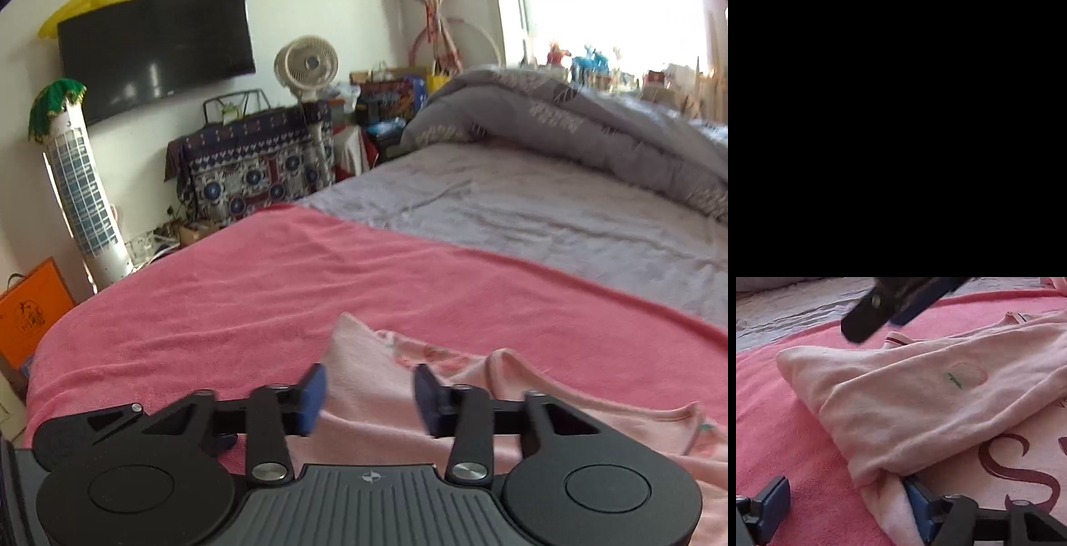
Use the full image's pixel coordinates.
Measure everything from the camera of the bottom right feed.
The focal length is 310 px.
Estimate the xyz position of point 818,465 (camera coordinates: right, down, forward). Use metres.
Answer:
(-0.048, 0.032, 0.176)

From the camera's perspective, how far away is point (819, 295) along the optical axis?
702mm

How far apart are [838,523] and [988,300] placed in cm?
46.6

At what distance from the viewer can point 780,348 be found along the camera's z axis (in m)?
0.389

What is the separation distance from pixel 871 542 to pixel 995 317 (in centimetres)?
37.2

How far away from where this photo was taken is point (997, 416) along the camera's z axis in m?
0.182

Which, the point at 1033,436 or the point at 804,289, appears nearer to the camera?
the point at 1033,436

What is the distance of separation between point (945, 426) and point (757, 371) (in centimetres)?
25.4

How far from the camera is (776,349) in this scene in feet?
1.281

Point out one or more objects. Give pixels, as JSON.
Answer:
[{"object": "grey sheet", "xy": [767, 322]}]

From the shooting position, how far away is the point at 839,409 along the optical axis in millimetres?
166

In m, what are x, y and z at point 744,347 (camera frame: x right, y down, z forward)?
(-0.247, -0.104, 0.448)

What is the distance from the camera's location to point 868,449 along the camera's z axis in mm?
151

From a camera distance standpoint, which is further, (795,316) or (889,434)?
(795,316)

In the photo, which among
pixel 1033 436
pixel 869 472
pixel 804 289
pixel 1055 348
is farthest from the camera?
pixel 804 289

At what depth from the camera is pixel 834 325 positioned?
1.447ft

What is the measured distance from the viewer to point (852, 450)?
0.154m

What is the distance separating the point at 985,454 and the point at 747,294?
0.957m
